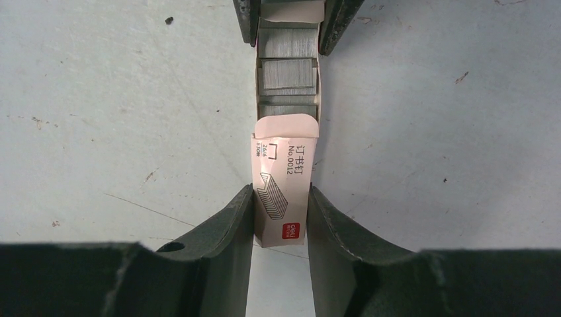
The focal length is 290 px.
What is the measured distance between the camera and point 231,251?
7.5 cm

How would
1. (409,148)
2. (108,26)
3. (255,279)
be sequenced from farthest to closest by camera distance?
(255,279)
(409,148)
(108,26)

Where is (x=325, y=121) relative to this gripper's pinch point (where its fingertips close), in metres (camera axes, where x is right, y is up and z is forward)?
(0.023, 0.036, -0.007)

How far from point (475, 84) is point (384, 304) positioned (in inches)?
5.28

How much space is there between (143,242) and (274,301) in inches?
3.42

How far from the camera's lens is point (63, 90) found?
0.445 ft

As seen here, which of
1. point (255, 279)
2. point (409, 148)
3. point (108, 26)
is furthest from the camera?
point (255, 279)

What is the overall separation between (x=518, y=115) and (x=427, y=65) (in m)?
0.056

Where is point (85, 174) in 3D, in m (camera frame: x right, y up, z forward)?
(-0.104, -0.008, 0.149)

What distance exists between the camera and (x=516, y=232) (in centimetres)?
16.5

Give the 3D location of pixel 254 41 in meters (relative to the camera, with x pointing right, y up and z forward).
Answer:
(-0.012, 0.049, 0.120)

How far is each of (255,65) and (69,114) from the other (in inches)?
3.74

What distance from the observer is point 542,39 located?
0.131 metres

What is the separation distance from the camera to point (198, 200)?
0.155 meters

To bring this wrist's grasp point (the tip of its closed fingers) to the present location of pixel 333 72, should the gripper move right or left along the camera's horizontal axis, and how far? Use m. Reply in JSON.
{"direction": "right", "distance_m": 0.026}

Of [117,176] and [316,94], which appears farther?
[117,176]

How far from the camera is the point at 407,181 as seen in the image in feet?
0.503

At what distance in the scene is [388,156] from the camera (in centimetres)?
14.9

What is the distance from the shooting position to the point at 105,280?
31 millimetres

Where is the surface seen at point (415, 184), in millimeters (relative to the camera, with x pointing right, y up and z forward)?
(72, -14, 154)

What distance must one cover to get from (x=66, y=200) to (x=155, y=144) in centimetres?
6.2

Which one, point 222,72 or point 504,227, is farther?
point 504,227

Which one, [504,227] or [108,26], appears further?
[504,227]

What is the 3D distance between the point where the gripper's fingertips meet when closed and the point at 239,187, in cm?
2.2

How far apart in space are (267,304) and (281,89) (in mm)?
133

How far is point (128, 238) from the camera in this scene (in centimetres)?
16.2

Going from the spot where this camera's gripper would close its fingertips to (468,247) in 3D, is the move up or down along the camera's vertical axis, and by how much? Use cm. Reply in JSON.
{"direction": "down", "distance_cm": 3.6}
